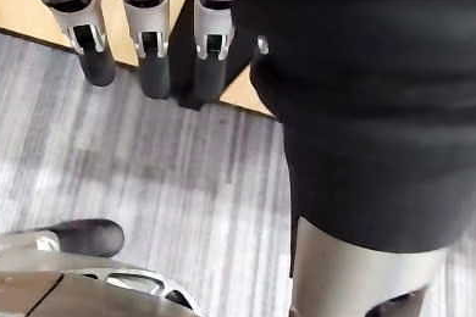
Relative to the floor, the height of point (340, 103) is 61 centimeters.
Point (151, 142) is 0 centimeters above the floor.
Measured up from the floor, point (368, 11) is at 62 centimeters.
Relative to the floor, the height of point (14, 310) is 50 centimeters.
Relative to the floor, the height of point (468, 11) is 63 centimeters.
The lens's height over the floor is 66 centimeters.
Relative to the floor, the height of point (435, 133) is 61 centimeters.
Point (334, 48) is 61 centimeters above the floor.
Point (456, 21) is 62 centimeters above the floor.
